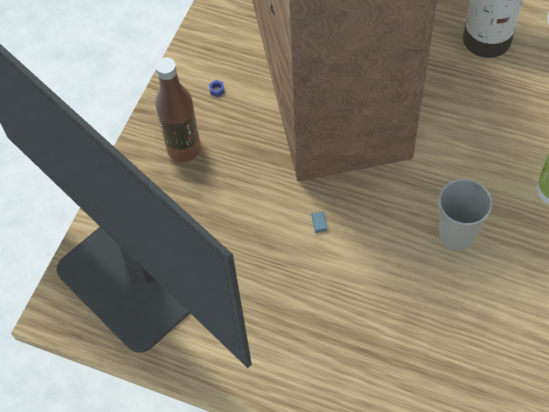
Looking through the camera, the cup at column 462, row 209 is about 1.58 m away.
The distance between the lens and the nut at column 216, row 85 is 1.76 m.
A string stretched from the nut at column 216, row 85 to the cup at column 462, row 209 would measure 0.50 m.
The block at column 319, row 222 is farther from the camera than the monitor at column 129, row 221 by 0.29 m.
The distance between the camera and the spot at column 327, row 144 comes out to 1.58 m.
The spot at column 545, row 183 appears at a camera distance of 1.59 m.
